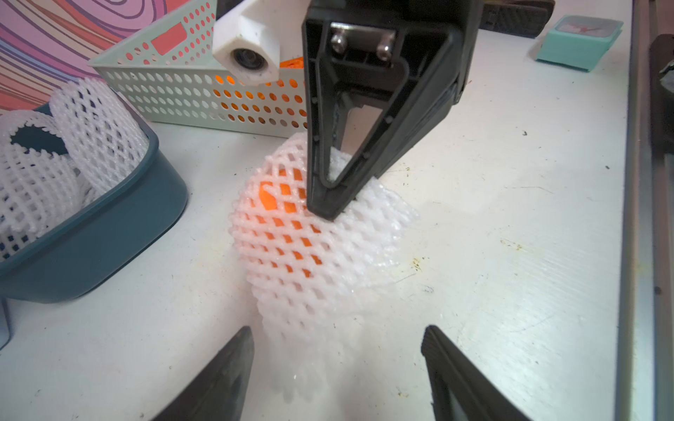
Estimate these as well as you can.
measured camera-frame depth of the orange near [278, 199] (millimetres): 118
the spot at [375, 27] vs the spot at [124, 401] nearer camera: spot at [375, 27]
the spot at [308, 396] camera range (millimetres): 142
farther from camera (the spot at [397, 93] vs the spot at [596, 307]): spot at [596, 307]
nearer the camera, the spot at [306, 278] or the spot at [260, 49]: spot at [306, 278]
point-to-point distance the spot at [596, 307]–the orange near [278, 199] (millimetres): 203
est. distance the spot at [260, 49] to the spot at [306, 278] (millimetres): 122
